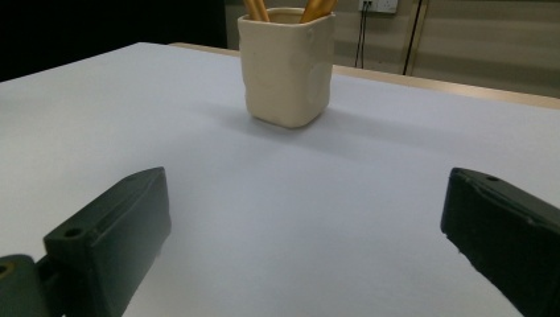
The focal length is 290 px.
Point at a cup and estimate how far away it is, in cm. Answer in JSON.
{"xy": [287, 64], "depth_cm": 26.9}
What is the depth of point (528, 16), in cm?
109.7
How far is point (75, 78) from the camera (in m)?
0.478
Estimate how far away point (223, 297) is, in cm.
16.6
